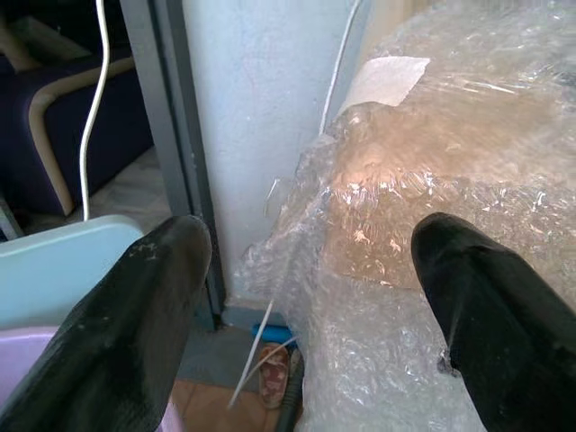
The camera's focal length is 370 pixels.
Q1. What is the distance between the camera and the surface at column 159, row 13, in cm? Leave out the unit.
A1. 60.8

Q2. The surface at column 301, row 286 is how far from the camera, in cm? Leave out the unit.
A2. 18.3

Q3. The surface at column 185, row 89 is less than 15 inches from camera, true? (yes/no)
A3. No

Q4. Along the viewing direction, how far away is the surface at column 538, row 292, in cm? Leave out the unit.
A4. 6.4

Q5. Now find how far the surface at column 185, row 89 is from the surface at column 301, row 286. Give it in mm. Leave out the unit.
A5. 617

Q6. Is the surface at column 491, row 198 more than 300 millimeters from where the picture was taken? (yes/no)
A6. No

